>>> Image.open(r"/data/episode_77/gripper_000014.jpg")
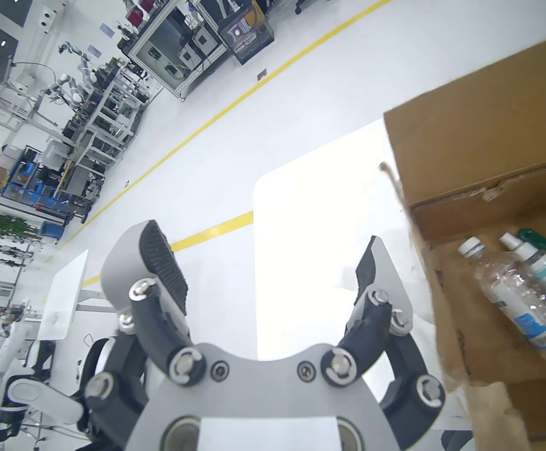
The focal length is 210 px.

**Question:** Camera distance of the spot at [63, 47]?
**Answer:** 325 cm.

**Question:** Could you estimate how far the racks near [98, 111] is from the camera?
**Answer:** 371 cm.

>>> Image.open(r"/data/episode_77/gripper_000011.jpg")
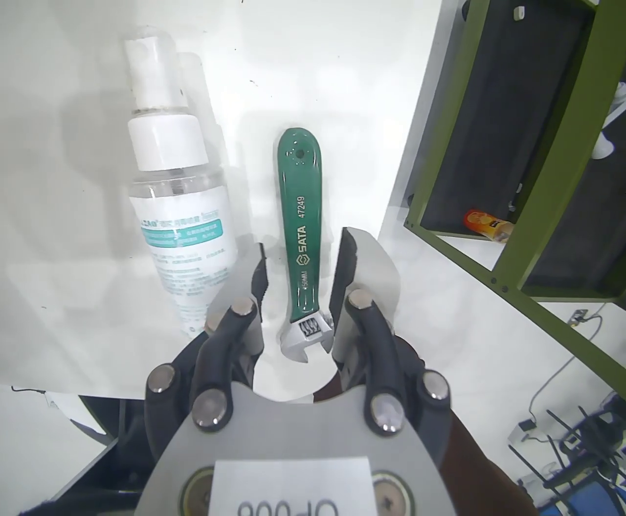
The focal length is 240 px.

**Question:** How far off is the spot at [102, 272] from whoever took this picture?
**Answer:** 14 cm.

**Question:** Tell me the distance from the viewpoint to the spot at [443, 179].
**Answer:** 64 cm.

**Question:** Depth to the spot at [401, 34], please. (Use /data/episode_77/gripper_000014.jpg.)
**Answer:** 124 cm.

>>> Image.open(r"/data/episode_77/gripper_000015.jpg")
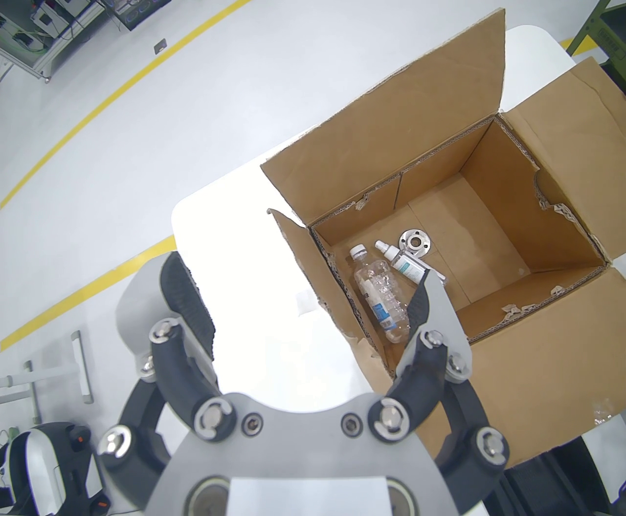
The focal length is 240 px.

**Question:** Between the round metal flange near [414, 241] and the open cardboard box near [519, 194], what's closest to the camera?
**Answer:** The open cardboard box.

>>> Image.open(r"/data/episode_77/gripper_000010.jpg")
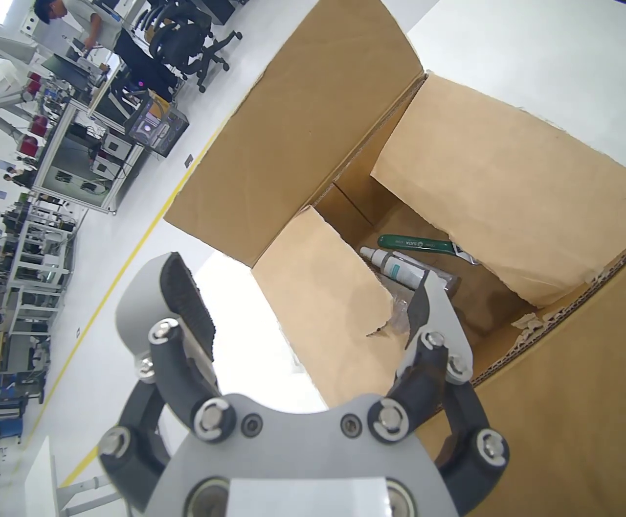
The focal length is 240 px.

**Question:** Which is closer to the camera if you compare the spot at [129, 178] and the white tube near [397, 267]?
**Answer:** The white tube near [397, 267].

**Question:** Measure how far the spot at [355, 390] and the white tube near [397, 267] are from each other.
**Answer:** 17 cm.

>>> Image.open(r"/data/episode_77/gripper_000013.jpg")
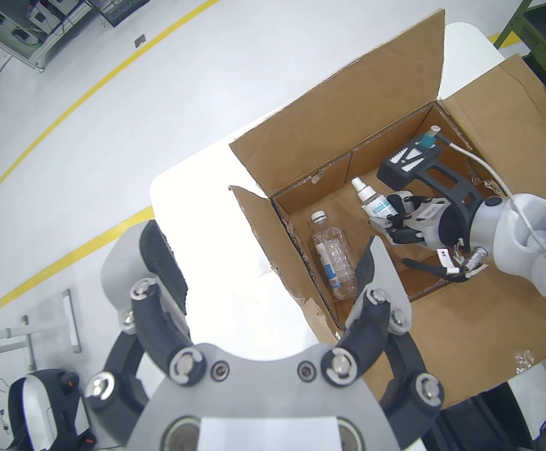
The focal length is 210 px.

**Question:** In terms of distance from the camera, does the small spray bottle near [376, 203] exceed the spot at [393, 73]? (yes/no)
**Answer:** Yes.

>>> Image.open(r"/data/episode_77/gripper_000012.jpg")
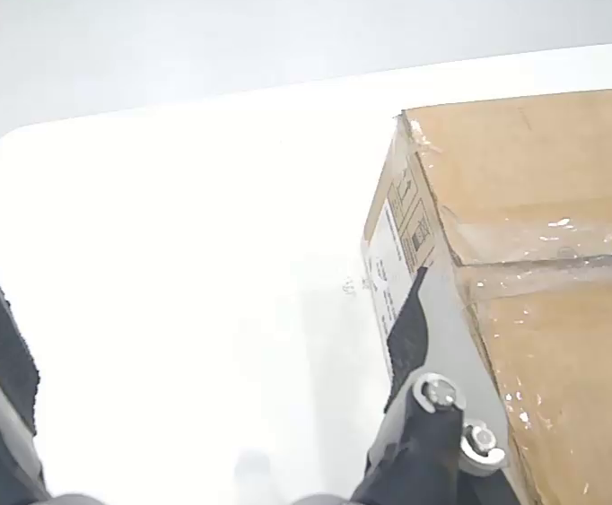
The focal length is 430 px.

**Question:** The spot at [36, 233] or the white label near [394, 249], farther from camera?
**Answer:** The spot at [36, 233].

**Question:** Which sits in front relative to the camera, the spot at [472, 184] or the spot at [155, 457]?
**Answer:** The spot at [472, 184].

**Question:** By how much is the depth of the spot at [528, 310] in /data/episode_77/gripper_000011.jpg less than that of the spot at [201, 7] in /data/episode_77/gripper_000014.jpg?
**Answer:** 175 cm.

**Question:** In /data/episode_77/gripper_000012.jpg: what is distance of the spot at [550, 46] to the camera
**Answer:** 158 cm.

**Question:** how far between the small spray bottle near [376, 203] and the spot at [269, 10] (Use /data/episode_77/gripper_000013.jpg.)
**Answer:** 181 cm.

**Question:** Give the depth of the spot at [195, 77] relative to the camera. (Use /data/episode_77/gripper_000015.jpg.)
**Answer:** 151 cm.

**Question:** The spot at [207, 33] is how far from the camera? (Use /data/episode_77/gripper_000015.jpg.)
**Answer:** 155 cm.

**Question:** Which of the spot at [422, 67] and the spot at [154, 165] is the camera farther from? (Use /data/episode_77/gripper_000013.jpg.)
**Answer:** The spot at [154, 165].

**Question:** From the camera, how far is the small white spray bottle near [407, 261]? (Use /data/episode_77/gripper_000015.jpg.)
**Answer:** 42 cm.

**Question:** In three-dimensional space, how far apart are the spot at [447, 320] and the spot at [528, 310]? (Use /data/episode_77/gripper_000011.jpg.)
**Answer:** 82 cm.

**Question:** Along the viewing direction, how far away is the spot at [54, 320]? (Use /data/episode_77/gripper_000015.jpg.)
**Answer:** 158 cm.

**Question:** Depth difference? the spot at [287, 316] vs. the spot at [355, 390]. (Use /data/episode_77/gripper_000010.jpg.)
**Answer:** 6 cm.

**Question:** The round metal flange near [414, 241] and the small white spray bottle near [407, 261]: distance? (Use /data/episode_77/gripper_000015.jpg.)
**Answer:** 5 cm.

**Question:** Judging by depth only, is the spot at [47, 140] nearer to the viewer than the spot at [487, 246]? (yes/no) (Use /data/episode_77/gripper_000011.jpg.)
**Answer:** Yes.

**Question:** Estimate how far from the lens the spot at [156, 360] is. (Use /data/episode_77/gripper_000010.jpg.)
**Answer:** 7 cm.

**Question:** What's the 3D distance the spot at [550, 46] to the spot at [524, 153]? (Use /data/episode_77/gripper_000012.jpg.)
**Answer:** 159 cm.

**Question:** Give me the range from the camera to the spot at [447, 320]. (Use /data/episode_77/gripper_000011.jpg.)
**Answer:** 107 cm.

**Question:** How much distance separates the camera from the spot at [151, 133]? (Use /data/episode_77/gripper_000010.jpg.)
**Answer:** 230 cm.

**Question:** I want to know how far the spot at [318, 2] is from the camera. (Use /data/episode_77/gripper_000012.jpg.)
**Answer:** 166 cm.

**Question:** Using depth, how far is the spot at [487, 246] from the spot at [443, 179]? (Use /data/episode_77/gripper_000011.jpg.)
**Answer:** 45 cm.

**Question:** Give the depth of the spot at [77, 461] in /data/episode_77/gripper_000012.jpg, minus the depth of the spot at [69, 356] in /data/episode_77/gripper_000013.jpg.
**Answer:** -109 cm.

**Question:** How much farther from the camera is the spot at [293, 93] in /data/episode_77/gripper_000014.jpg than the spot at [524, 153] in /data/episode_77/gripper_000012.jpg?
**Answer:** 136 cm.

